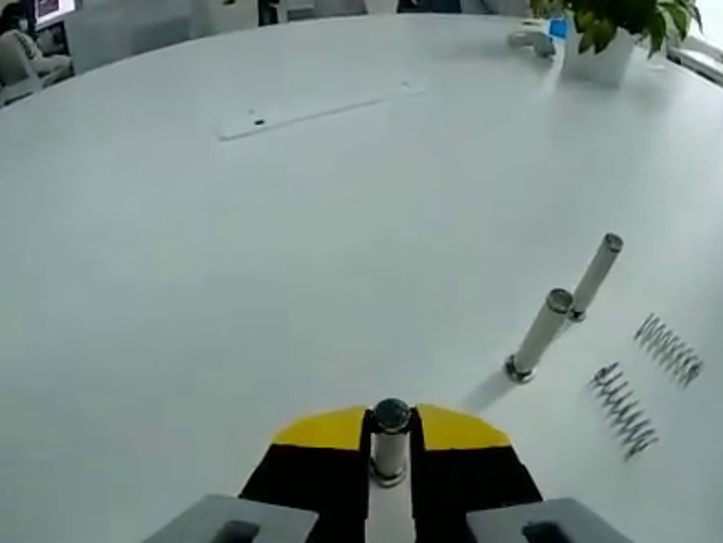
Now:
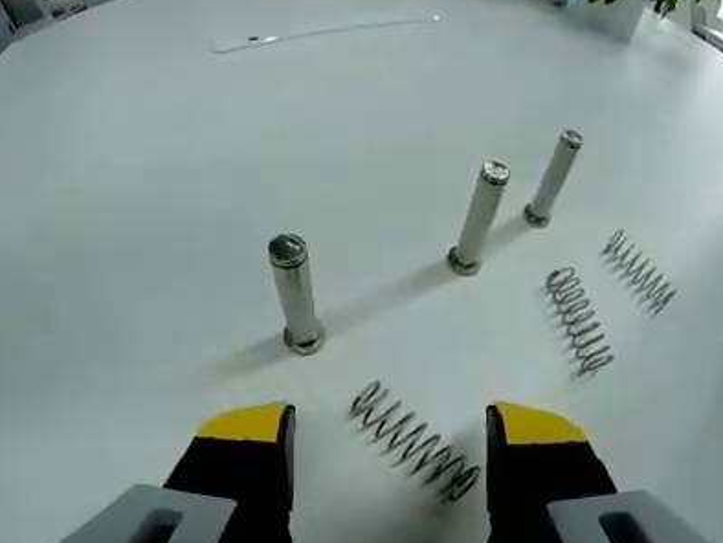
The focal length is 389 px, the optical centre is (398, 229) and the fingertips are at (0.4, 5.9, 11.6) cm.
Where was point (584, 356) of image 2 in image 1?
[632, 440]
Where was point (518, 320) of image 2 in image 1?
[573, 418]
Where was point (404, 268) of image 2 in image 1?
[464, 385]
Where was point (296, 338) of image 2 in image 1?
[381, 473]
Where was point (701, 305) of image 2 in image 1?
out of view
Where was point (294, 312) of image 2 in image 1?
[386, 459]
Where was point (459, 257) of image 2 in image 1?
[517, 367]
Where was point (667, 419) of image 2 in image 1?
[703, 478]
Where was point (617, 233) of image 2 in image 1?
[649, 318]
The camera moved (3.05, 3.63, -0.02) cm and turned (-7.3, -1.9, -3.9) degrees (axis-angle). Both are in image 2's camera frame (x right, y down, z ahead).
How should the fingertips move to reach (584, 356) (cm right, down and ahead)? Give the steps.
Same point in image 1: (632, 440)
Lens distortion: too large to triangulate
Depth by eye: about 15.7 cm
Right of the camera: about 8.5 cm
Down from the camera: about 5.8 cm
Offset = (right, down, depth) - fingertips = (8.5, 5.8, 15.7) - (0.4, 5.9, 11.6) = (8.1, -0.1, 4.1) cm
Between the fingers? no
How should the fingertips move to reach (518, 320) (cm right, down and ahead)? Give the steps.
Same point in image 1: (573, 418)
Lens distortion: too large to triangulate
Depth by eye: about 17.0 cm
Right of the camera: about 5.5 cm
Down from the camera: about 4.2 cm
Offset = (right, down, depth) - fingertips = (5.5, 4.2, 17.0) - (0.4, 5.9, 11.6) = (5.1, -1.7, 5.4) cm
Between the fingers? no
